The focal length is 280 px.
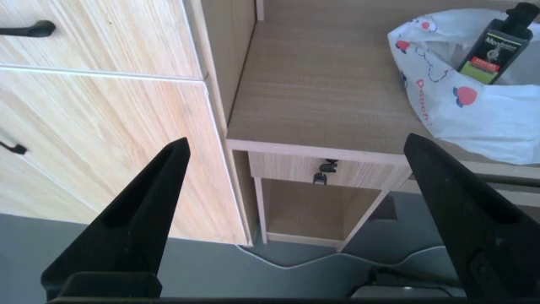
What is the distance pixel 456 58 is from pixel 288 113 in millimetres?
342

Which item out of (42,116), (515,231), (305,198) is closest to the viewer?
(515,231)

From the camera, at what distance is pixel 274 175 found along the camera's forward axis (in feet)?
1.74

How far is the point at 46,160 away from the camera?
1.871ft

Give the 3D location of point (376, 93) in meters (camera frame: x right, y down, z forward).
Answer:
(0.186, -0.114, 0.479)

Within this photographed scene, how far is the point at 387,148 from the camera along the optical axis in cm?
41.6

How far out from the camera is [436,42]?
49.6 cm

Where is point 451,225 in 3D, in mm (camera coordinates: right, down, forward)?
(63, 22, 96)

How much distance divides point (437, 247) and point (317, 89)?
864mm

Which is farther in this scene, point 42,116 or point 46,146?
point 46,146

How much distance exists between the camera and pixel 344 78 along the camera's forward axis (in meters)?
0.50

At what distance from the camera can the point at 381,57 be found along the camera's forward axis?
530 mm

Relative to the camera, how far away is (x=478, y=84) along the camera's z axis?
346mm

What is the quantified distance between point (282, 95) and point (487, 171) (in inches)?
13.03

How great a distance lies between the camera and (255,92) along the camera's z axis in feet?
1.58

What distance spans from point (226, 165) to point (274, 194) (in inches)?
19.99

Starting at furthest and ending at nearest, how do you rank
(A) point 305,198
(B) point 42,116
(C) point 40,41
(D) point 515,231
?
(A) point 305,198, (B) point 42,116, (C) point 40,41, (D) point 515,231

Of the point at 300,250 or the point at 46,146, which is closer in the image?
the point at 46,146

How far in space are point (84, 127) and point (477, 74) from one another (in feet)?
2.16

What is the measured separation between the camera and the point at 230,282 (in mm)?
966

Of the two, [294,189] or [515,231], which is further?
[294,189]

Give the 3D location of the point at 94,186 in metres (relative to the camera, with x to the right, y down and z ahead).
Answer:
(-0.406, 0.061, 0.659)

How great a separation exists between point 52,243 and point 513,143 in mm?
1369
